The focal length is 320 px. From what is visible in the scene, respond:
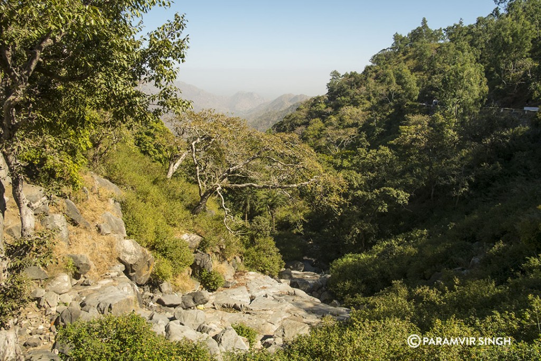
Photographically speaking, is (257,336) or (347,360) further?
(257,336)

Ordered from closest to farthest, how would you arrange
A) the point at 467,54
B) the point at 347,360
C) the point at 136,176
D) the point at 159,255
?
the point at 347,360 → the point at 159,255 → the point at 136,176 → the point at 467,54

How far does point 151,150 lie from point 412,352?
2355cm

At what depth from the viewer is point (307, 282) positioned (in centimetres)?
1822

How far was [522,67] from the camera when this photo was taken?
131 ft

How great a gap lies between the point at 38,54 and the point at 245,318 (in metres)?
9.84

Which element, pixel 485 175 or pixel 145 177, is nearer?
pixel 145 177

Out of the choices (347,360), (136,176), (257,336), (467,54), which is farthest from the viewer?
(467,54)

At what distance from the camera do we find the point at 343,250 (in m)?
22.6

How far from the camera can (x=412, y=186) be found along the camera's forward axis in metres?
22.0

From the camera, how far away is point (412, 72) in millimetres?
69250

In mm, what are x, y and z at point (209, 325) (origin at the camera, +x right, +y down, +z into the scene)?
(-1966, 4664, 10469)

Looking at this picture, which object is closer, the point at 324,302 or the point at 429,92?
the point at 324,302

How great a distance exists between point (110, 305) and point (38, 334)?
159 cm

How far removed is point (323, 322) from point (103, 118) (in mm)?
12372

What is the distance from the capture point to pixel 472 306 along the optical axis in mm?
9586

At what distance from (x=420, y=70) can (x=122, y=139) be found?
227 ft

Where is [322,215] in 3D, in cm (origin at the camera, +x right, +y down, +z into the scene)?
(394, 268, 2462)

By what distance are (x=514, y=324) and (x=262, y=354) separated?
5.55 m

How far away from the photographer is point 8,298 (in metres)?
5.96

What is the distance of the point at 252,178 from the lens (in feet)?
64.7

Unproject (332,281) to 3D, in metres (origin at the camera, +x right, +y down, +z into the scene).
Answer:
(3.23, 5.26, 16.92)

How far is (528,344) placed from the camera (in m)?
6.32
